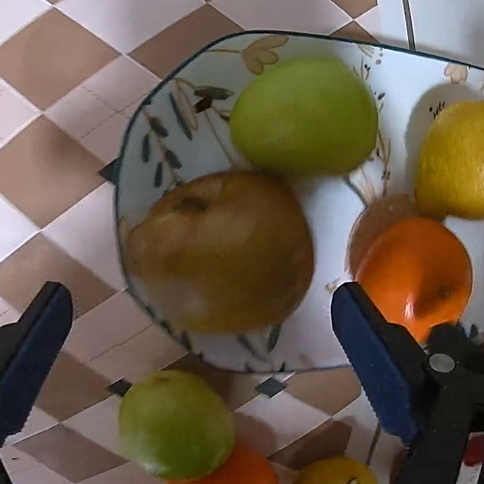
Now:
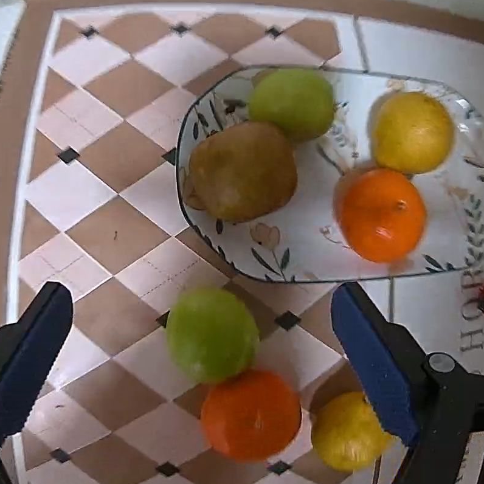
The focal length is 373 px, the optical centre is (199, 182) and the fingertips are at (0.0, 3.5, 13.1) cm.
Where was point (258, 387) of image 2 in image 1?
[230, 478]
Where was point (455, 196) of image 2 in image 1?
out of view
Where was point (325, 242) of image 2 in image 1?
[330, 302]
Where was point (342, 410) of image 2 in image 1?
out of view
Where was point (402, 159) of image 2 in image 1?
[457, 205]
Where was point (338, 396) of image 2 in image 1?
[321, 461]
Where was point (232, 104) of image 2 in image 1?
[208, 95]
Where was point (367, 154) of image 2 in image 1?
[403, 177]
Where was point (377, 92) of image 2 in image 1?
[427, 82]
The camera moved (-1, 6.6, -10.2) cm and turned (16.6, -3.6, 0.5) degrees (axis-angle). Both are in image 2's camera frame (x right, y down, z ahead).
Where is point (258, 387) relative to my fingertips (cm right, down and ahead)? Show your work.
Same point in image 1: (230, 478)
Lens distortion: too large to triangulate
Depth ≈ 19.5 cm
Right of the camera ≈ 3.5 cm
Down from the camera ≈ 12.1 cm
Offset = (right, down, depth) − fingertips = (3.5, 12.1, 19.5) − (0.0, 3.5, 13.1) = (3.5, 8.6, 6.4) cm
Between the fingers? no
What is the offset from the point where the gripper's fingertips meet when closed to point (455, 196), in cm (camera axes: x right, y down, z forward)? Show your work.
Same point in image 1: out of view, so can't triangulate
Depth ≈ 25.7 cm
Right of the camera ≈ 21.3 cm
Down from the camera ≈ 1.2 cm
Offset = (right, down, depth) − fingertips = (21.3, 1.2, 25.7) − (0.0, 3.5, 13.1) = (21.3, -2.3, 12.6) cm
Between the fingers? no
